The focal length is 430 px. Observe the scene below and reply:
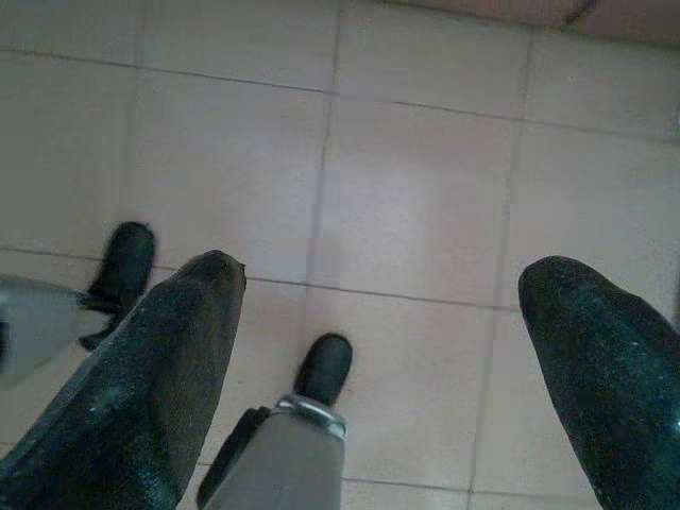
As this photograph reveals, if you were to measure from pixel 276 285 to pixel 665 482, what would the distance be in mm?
606

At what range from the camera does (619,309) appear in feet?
0.235

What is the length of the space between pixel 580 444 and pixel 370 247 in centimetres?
58.5

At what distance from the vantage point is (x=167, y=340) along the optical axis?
0.212 feet

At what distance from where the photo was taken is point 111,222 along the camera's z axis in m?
0.637

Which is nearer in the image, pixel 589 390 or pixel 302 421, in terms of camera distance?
pixel 589 390

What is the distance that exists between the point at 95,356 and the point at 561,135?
75.8 cm

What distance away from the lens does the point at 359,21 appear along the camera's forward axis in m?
0.647

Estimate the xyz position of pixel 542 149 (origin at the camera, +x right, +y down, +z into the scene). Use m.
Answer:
(0.327, -0.156, 0.675)

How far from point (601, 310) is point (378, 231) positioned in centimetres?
58.9

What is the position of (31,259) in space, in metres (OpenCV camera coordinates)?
(-0.455, 0.019, 0.631)

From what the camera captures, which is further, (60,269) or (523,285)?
(60,269)

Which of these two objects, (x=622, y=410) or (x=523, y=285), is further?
(x=523, y=285)

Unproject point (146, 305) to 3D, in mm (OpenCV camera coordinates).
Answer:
(-32, 10, 71)

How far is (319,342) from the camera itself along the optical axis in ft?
2.075

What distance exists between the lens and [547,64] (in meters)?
0.676

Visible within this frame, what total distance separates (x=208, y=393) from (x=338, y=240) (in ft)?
1.903

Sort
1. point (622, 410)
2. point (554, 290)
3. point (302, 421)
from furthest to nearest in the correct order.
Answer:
point (302, 421), point (554, 290), point (622, 410)

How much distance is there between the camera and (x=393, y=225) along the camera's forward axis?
66.1 cm

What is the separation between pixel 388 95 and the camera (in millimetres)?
658

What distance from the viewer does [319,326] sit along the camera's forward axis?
2.128 feet

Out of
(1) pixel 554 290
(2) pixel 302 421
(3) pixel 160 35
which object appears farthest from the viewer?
(3) pixel 160 35

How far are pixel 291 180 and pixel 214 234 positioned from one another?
0.469ft
